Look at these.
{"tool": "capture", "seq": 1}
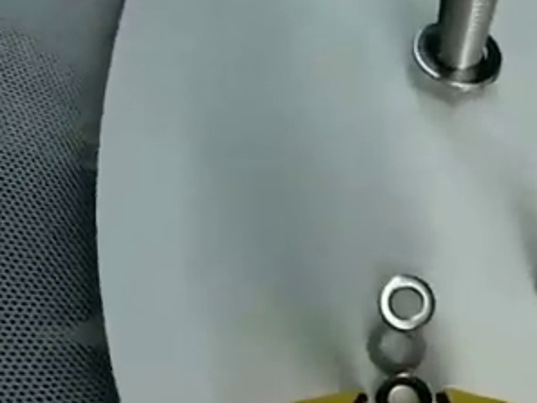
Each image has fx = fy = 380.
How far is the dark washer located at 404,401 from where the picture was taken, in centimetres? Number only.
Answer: 11.0
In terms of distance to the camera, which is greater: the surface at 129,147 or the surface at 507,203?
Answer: surface at 129,147
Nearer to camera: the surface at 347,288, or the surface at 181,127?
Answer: surface at 347,288
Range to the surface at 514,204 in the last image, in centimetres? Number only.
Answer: 12.0
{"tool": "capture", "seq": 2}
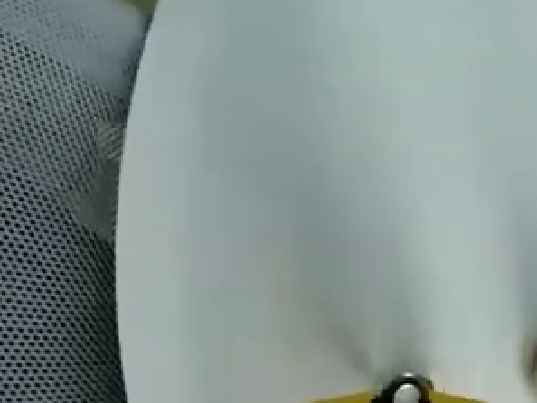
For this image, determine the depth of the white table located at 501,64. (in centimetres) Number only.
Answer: 14.6
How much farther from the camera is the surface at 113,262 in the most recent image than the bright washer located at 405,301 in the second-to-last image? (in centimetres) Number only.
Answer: 5.0
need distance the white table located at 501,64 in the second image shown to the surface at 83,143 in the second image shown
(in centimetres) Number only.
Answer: 21.7
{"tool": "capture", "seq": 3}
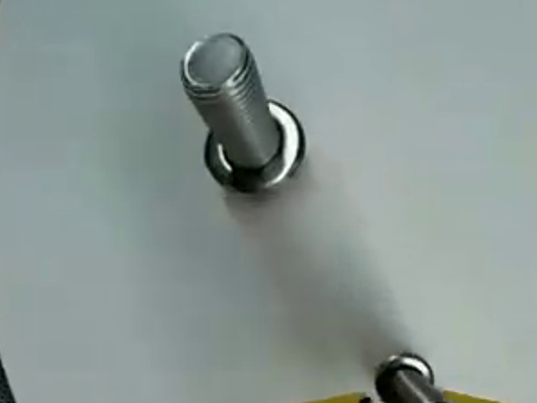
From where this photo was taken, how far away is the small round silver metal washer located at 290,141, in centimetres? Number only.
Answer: 13.5
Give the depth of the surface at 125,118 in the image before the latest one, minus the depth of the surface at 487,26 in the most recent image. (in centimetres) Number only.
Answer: 4.8
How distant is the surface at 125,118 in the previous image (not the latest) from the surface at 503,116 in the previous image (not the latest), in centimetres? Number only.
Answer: 19.1
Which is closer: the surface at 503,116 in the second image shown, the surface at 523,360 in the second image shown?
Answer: surface at 523,360 in the second image shown
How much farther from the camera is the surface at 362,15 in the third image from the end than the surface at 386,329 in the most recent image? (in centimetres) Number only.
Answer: 4.6
